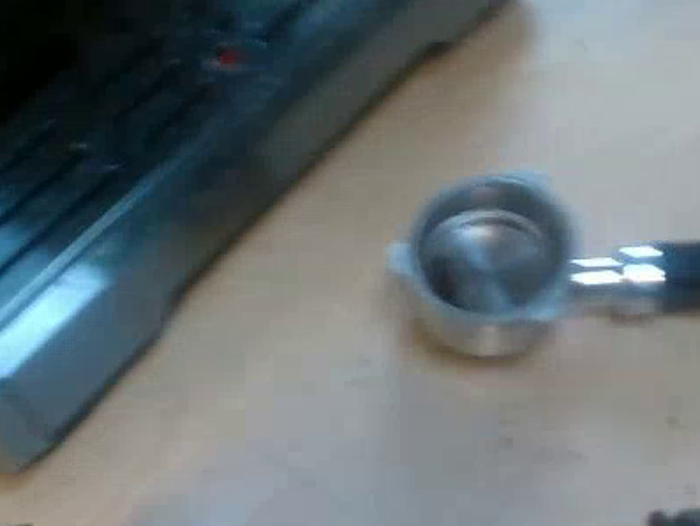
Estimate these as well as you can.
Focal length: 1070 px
What's the depth of the spot at (649,55) in this frame? Give it in centimetres. Roughly is fine. Number only.
46

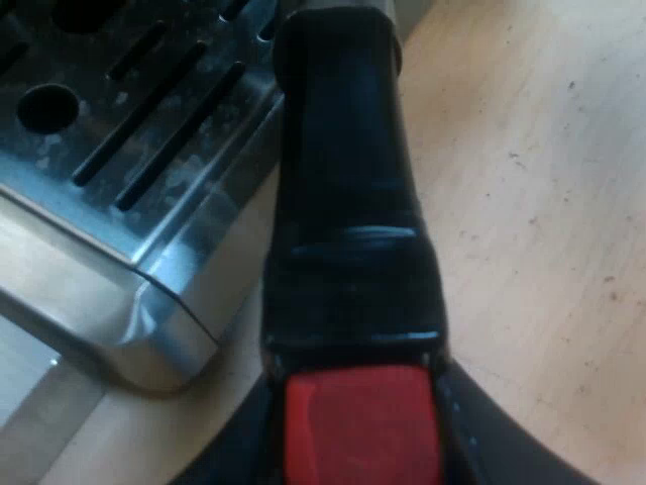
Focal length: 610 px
What's the depth of the spot at (526,33) in this frame? Give it in centimetres. Roughly is fine. Number only.
30

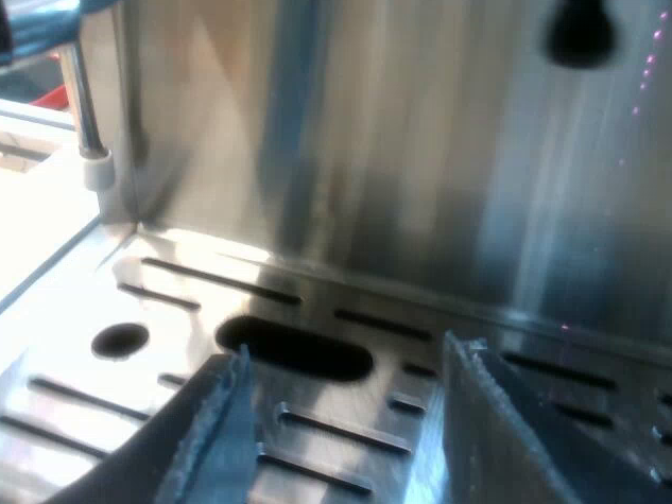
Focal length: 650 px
What's the depth of the spot at (202,302) in this frame? Give it in centimetres. Roughly is fine. Number only.
23

